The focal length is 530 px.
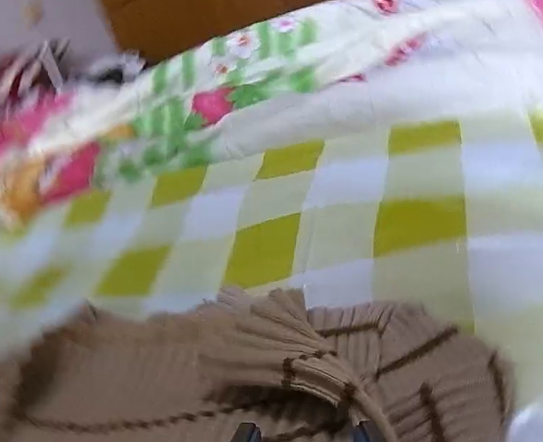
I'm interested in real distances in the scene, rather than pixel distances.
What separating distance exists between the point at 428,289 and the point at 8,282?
40.9 cm

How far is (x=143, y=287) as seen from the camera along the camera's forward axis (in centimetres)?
38.2

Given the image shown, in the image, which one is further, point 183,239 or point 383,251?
point 183,239

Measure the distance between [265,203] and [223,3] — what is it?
76.77 inches

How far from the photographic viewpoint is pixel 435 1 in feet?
2.951

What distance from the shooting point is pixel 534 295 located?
0.231m

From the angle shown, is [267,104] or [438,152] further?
[267,104]

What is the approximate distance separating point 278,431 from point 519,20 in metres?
0.626

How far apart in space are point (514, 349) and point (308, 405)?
97 mm

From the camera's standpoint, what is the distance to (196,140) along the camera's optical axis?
532 millimetres

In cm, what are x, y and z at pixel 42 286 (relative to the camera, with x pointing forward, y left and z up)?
(44.5, 20.5, -5.2)

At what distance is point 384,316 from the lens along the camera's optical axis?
245 mm

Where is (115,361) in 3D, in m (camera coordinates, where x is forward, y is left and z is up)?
(0.296, 0.092, -0.079)

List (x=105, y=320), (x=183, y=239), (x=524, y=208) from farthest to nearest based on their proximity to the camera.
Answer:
(x=183, y=239) → (x=105, y=320) → (x=524, y=208)

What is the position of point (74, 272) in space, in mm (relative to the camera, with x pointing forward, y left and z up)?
(444, 172, -40)

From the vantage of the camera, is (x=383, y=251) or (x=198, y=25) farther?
(x=198, y=25)

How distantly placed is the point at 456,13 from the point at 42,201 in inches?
23.69

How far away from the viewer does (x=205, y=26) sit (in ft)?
7.179

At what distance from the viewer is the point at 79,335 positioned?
0.324 meters

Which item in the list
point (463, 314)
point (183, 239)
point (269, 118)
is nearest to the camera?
point (463, 314)

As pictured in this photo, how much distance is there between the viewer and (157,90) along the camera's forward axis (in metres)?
0.905

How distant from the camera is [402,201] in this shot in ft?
1.098

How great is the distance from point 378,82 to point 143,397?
0.334m
